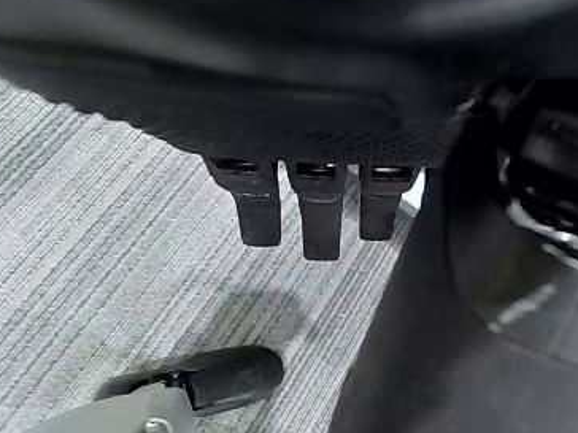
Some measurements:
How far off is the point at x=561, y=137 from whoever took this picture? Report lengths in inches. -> about 2.5 in
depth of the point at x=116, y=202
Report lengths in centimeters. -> about 60.9 cm
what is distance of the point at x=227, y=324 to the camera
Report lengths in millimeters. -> about 594 mm
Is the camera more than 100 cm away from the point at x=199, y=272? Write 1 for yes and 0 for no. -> 0
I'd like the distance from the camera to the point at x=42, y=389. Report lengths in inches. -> about 21.9 in
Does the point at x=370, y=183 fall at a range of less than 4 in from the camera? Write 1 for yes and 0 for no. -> 0
